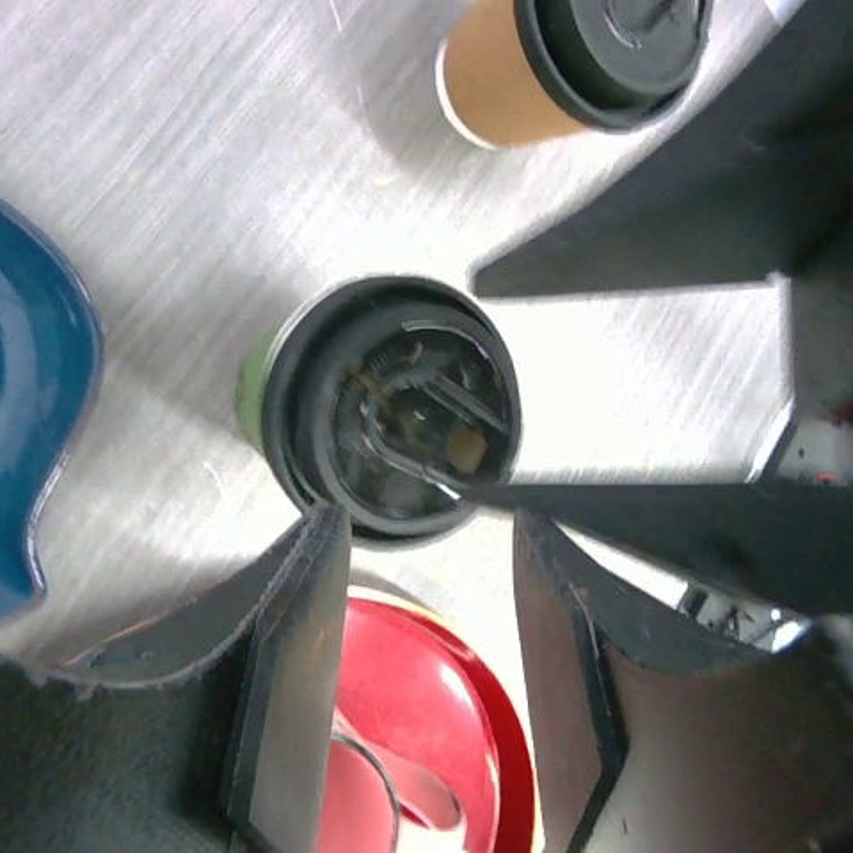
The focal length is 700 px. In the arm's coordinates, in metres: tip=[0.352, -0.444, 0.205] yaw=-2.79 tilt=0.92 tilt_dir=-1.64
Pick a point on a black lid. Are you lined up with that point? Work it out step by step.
Black lid: at (613, 61)
Going straight down, the gripper lands at: (329, 481)
Offset right in the image ≈ 0.115 m
Offset up in the image ≈ 0.147 m
Image right, in the arm's axes = (cos(yaw), sin(yaw)) = (cos(-2.79), sin(-2.79)) = (-0.939, -0.344)
Image up, in the arm's axes = (-sin(yaw), cos(yaw)) = (0.344, -0.939)
Move = offset right * image right + offset up * image up = 0.115 * (-0.939, -0.344) + 0.147 * (0.344, -0.939) = (-0.057, -0.178) m
New position = tip + move = (0.352, -0.444) + (-0.057, -0.178) = (0.295, -0.622) m
Length of the move = sqrt((-0.057)^2 + (-0.178)^2) = 0.187 m
Lined up (within 0.02 m)? 0.187 >= 0.02, so no
